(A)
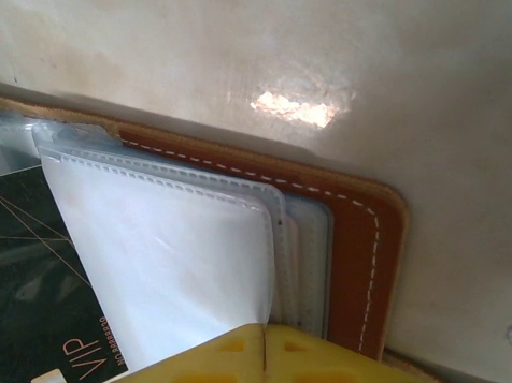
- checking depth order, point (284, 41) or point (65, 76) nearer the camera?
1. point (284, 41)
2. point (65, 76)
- 1.
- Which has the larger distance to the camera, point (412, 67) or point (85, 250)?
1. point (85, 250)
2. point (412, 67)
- 1.
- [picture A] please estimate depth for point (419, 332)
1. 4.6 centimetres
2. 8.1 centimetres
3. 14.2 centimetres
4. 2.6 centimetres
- 2.
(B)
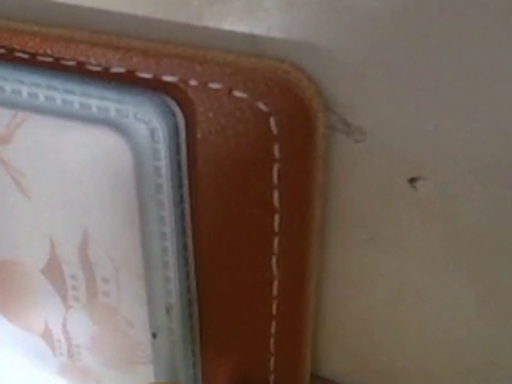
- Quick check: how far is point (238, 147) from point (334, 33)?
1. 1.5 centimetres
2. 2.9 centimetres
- 1.
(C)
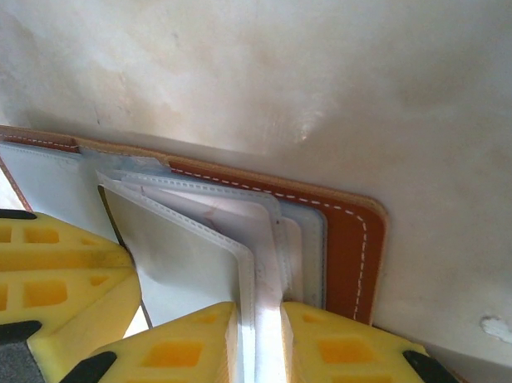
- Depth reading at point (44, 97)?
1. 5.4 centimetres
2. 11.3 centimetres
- 2.
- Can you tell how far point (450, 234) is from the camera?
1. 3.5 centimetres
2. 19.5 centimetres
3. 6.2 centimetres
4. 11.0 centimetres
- 3.
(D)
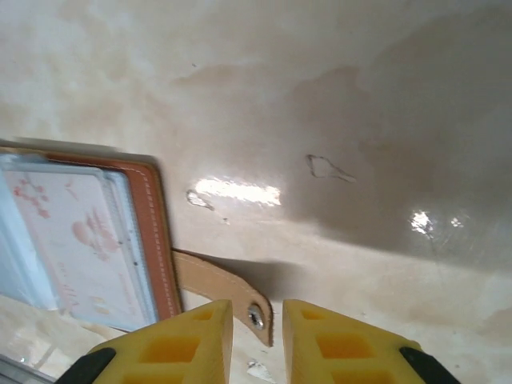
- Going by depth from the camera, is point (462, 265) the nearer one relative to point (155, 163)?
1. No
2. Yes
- 2.
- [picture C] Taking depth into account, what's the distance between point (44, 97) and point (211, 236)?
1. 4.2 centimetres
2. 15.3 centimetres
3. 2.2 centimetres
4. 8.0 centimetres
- 4.
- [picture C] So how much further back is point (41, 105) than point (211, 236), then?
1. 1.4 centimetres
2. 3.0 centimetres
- 2.
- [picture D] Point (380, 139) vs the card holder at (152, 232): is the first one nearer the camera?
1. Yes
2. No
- 1.
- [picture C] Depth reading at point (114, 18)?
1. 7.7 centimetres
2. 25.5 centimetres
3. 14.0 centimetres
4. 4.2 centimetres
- 1.
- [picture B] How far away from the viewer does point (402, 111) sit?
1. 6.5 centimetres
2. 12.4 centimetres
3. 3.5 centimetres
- 1.
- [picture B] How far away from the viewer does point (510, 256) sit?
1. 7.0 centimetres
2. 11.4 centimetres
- 1.
